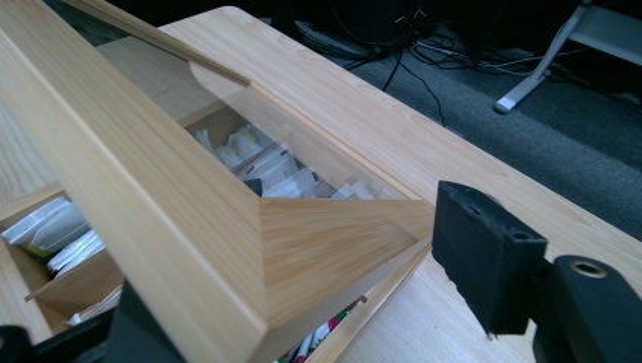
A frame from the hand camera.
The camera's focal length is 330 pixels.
Camera-to-surface at (539, 167) range? I need it in centimetres. Round it. Number only. 133
distance the surface at (377, 294) and the surface at (600, 347)
I need it in centimetres. Round it. Number only. 17
Checking: how far is the surface at (600, 347) from my camera right now? I need it in centimetres. Round it. Number only. 5
Which of the two, the surface at (212, 17) or the surface at (477, 250), is further from the camera? surface at (212, 17)
how far apart the surface at (212, 17) and the surface at (477, 250)
I need it in centimetres. Round it. Number only. 61
Depth check: is the surface at (377, 294) in front of the surface at (312, 56) from the camera's point of view? (Y/N) Y
Camera distance of the surface at (620, 127)? I need it in centimetres. Round it. Number only. 153
